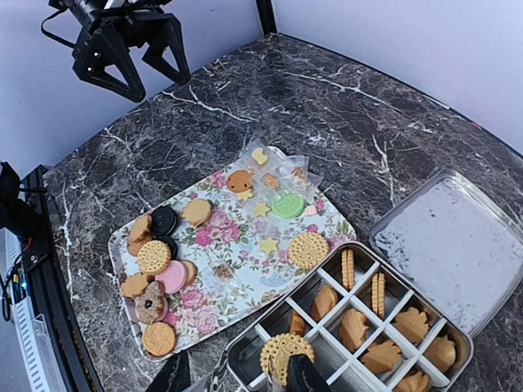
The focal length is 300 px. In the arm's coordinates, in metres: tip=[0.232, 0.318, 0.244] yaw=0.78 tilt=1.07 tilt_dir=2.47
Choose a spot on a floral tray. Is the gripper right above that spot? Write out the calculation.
Floral tray: pixel (241, 278)
Going straight down, the gripper lands at: (285, 389)
Gap right in the image ≈ -0.047 m
Gap up in the image ≈ 0.132 m
Image right, in the arm's axes = (cos(yaw), sin(yaw)) = (cos(0.78), sin(0.78)) = (0.711, 0.703)
Image up, in the arm's axes = (-sin(yaw), cos(yaw)) = (-0.703, 0.711)
Move = gap right × image right + gap up × image up = -0.047 × (0.711, 0.703) + 0.132 × (-0.703, 0.711) = (-0.126, 0.061) m
Goal = tip + move = (0.232, 0.318) + (-0.126, 0.061) = (0.106, 0.379) m
Length of the move = √((-0.126)² + 0.061²) = 0.140 m
Lined up (within 0.02 m)? 0.140 ≥ 0.02, so no
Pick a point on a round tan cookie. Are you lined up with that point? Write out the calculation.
Round tan cookie: pixel (160, 337)
Going straight down, the gripper lands at: (285, 389)
Gap right in the image ≈ -0.144 m
Gap up in the image ≈ 0.061 m
Image right, in the arm's axes = (cos(yaw), sin(yaw)) = (cos(0.78), sin(0.78)) = (0.711, 0.703)
Image up, in the arm's axes = (-sin(yaw), cos(yaw)) = (-0.703, 0.711)
Move = gap right × image right + gap up × image up = -0.144 × (0.711, 0.703) + 0.061 × (-0.703, 0.711) = (-0.145, -0.058) m
Goal = tip + move = (0.232, 0.318) + (-0.145, -0.058) = (0.087, 0.260) m
Length of the move = √((-0.145)² + (-0.058)²) = 0.156 m
Lined up (within 0.02 m)? 0.156 ≥ 0.02, so no
